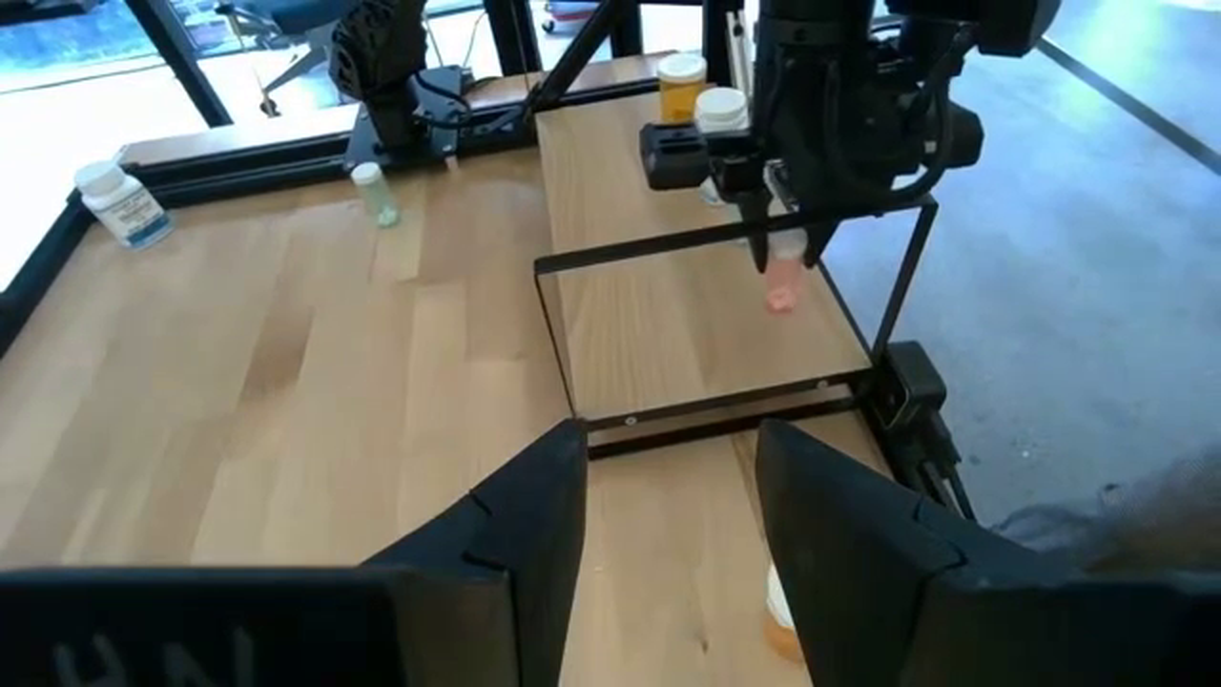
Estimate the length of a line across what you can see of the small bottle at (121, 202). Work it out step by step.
Real size ≈ 5.4 cm
Opposite edges: (102, 222), (141, 183)
Apparent size = sqrt((141 - 102)^2 + (222 - 183)^2) = 55 px
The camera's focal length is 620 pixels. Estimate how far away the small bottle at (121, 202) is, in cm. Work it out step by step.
Depth = focal length * real size / apparent size = 620 * 5.4 / 55 = 60.9 cm
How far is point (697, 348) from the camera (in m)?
0.43
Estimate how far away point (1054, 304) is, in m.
1.49
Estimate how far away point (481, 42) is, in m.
1.00
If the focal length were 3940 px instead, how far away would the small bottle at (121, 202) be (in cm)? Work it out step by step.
Depth = focal length * real size / apparent size = 3940 * 5.4 / 55 = 386.8 cm
